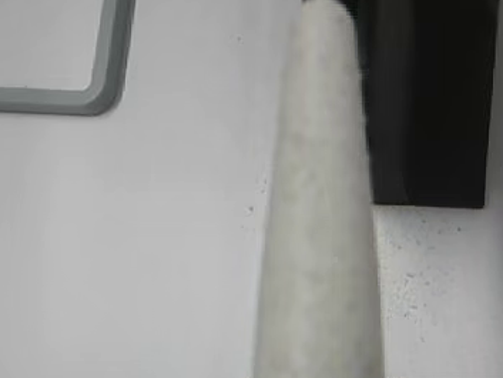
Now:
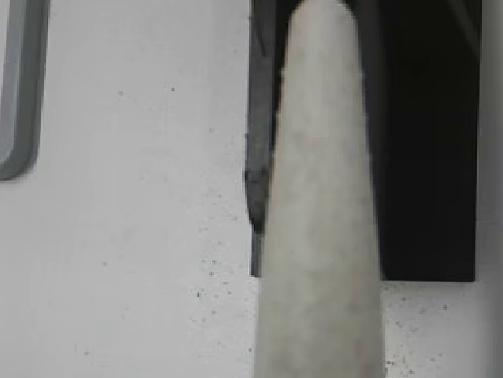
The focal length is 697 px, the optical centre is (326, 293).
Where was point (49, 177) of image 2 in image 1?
[131, 112]
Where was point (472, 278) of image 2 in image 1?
[482, 206]
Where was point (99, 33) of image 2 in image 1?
out of view
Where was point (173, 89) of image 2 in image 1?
[239, 41]
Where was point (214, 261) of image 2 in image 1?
[265, 186]
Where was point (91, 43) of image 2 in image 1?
[173, 2]
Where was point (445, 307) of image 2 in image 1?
[459, 229]
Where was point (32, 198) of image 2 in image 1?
[116, 130]
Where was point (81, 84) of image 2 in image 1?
[163, 36]
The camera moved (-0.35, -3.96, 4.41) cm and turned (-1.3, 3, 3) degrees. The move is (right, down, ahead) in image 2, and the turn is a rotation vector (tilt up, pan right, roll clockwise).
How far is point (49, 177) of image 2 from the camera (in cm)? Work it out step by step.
In image 1: (131, 112)
Lens distortion: small
With the camera's turn undone = (131, 112) rotated by (1.3, -3, -3) degrees = (80, 104)
Disparity in y = 104 - 177 = -73 px
Pixels from centre = 104 - 293 = -189 px
Depth = (focal length * move down - pixels from centre * move ahead) / disparity = (697 * (-3.96) - (-189) * 4.41) / (-73) = (-2760.12 - (-833.49)) / (-73) = -1926.63 / (-73) = 26.4 cm
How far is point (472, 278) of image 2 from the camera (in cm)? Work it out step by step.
In image 1: (482, 206)
Lens distortion: small
With the camera's turn undone = (482, 206) rotated by (1.3, -3, -3) degrees = (439, 184)
Disparity in y = 184 - 278 = -94 px
Pixels from centre = 184 - 293 = -109 px
Depth = (focal length * move down - pixels from centre * move ahead) / disparity = (697 * (-3.96) - (-109) * 4.41) / (-94) = (-2760.12 - (-480.69)) / (-94) = -2279.43 / (-94) = 24.2 cm
